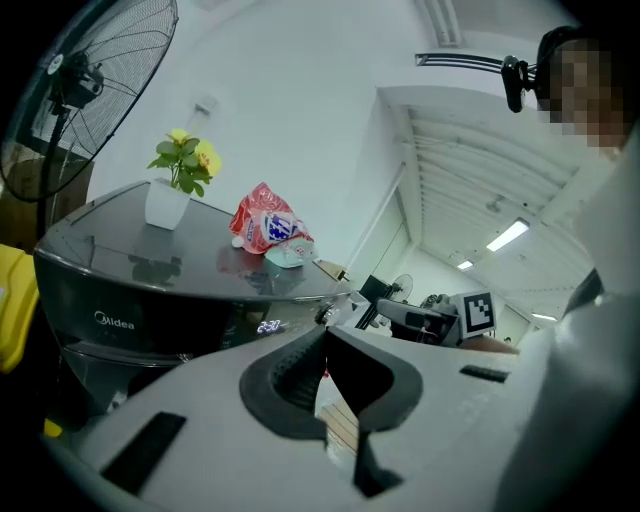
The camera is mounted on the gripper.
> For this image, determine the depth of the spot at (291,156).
85.5 cm
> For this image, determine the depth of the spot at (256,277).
23.4 cm
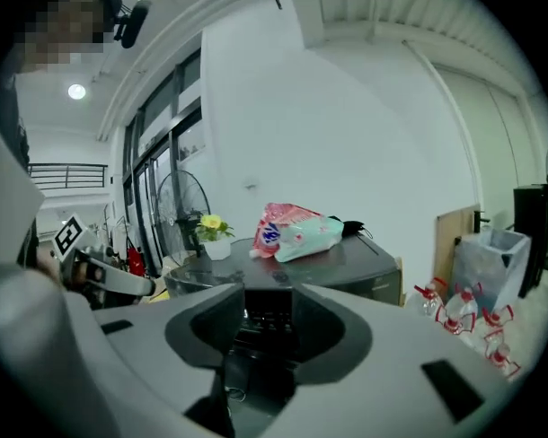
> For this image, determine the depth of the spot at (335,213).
88.5 cm
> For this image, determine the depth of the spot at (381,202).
77.8 cm
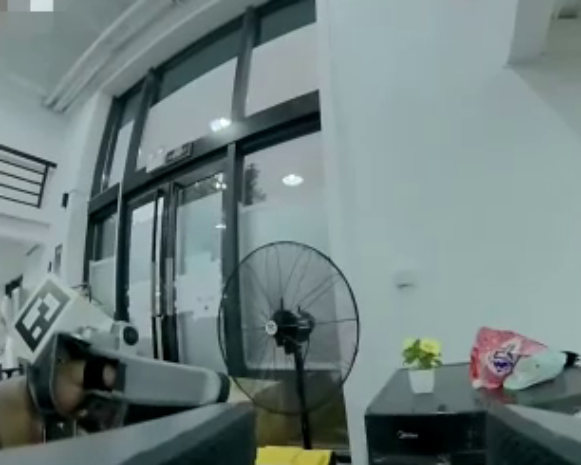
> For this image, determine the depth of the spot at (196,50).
360.4 cm
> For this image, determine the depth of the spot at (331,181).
166.5 cm
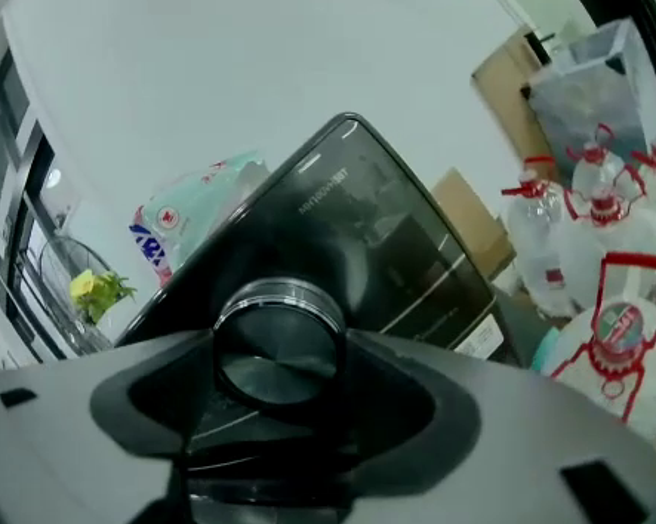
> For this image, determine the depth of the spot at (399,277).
11.4 cm
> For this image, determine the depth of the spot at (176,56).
44.1 cm
